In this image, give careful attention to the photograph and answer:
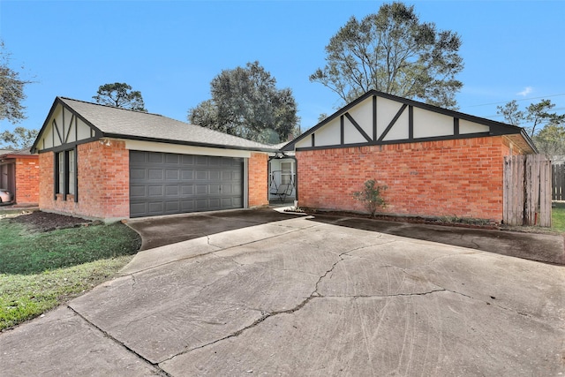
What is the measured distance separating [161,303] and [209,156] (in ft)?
28.2

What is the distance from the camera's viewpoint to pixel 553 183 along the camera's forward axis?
1511 cm

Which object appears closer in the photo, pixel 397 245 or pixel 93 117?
pixel 397 245

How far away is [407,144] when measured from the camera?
9.11 metres

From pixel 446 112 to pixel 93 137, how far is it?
1039cm

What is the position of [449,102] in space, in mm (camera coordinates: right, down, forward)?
(14072, -7203, 24594)

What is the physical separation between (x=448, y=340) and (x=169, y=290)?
121 inches

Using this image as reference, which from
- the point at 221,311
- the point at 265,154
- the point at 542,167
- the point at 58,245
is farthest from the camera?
the point at 265,154

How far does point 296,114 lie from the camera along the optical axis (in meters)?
30.9

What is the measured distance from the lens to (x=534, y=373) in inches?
80.9

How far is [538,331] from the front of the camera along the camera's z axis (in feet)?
8.64

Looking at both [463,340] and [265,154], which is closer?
[463,340]

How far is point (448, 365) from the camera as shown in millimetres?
2135

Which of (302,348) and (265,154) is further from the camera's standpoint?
(265,154)

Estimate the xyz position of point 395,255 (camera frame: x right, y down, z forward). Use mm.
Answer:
(1972, 1175, 5121)

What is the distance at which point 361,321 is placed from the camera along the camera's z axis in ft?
9.23

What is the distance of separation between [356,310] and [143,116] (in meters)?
12.5

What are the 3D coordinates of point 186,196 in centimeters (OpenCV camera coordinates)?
(-351, 29, 1072)

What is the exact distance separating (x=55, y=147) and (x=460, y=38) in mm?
27817

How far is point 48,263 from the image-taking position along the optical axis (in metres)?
4.85

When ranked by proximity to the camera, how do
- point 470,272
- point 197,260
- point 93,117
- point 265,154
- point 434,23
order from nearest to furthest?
point 470,272 → point 197,260 → point 93,117 → point 265,154 → point 434,23

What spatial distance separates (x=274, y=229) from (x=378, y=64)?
22.4 metres

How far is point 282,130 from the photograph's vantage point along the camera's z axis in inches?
1197
